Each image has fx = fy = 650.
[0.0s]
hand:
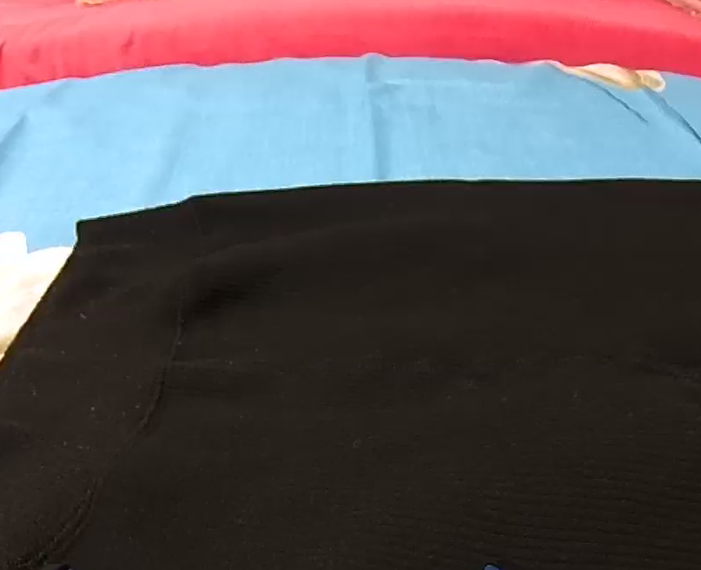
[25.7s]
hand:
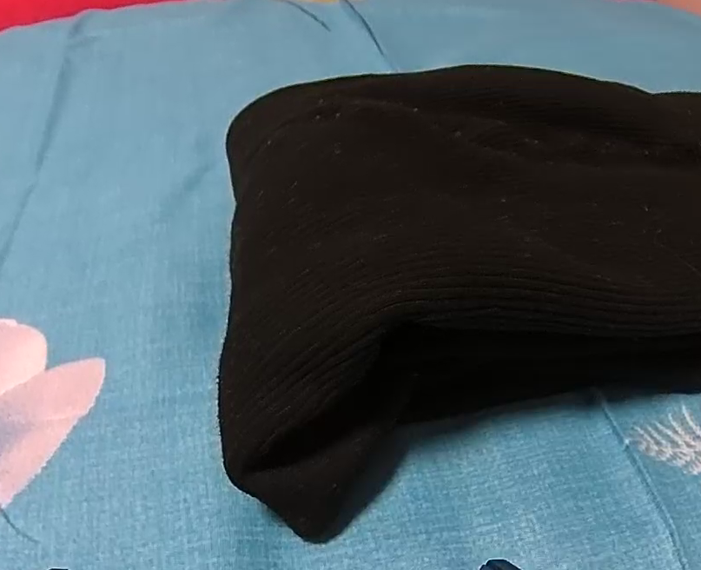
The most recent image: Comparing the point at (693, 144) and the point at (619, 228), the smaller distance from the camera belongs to the point at (619, 228).
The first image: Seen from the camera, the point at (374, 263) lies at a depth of 27.1 cm.
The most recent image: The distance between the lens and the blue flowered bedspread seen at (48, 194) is 29.4 cm.
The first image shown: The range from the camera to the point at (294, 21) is 88.8 cm.
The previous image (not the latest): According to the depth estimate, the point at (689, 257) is 26.4 cm from the camera.
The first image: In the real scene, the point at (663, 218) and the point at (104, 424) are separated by 26.5 cm, point to point.
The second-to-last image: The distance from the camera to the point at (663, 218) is 29.2 cm.
